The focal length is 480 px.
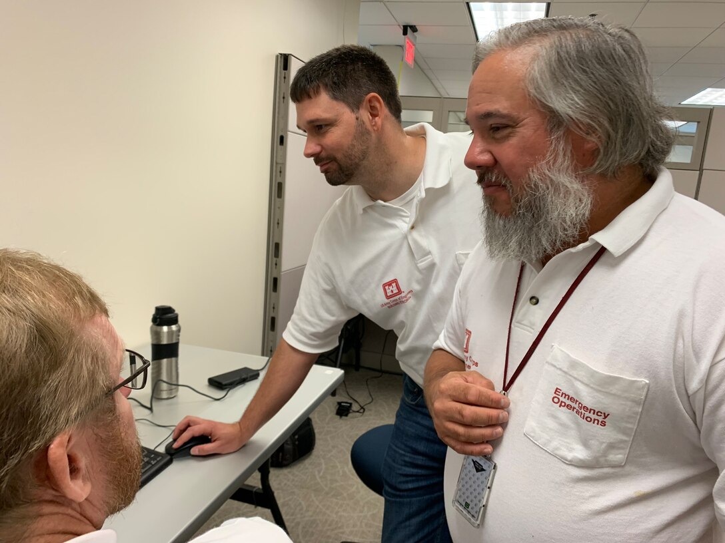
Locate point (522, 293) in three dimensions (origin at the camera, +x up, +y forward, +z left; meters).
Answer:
(-0.04, 0.93, -0.31)

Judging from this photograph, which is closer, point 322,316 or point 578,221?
point 578,221

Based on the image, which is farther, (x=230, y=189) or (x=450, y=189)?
(x=230, y=189)

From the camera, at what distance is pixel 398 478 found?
141 cm

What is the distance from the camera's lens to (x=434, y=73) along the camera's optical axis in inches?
253

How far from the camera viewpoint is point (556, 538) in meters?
0.77

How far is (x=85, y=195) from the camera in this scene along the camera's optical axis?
1525 millimetres

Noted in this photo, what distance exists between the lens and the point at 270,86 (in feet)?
8.45

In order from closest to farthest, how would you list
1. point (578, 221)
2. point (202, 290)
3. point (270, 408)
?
point (578, 221), point (270, 408), point (202, 290)

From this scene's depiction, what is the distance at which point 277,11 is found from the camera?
257 centimetres

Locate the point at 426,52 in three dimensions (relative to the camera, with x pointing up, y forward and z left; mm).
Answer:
(2504, 5457, -733)

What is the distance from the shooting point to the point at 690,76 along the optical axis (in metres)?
5.70

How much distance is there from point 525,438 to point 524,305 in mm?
237

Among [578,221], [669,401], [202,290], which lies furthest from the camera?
[202,290]

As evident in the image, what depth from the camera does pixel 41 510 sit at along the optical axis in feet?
1.80

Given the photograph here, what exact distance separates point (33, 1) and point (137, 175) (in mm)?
590

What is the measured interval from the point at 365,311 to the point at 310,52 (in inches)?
87.0

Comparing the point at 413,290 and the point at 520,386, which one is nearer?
the point at 520,386

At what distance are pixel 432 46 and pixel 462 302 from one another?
4879mm

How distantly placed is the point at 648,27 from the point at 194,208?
434 cm

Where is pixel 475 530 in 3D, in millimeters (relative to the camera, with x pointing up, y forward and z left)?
(-482, 889, -210)

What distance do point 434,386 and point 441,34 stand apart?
15.3ft

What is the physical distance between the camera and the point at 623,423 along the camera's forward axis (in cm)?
73
